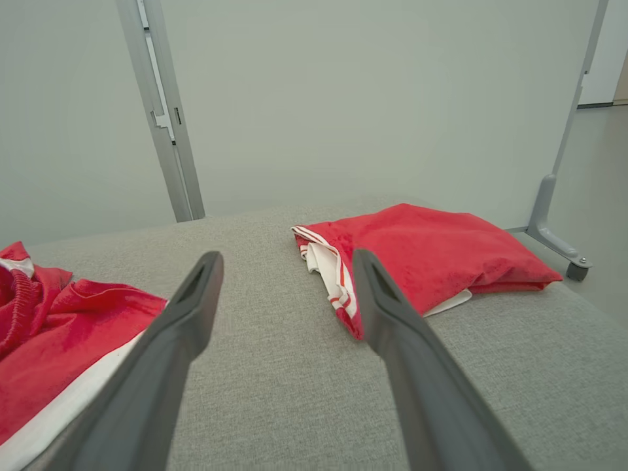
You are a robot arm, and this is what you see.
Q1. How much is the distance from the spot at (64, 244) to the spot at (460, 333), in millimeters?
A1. 507 mm

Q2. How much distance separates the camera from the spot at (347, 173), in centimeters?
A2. 84.0 cm

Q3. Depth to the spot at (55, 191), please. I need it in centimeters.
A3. 66.0 cm

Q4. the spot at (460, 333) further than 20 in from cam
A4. no

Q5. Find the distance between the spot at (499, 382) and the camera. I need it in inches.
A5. 9.4 in

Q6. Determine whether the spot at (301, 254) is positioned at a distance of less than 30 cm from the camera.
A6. no

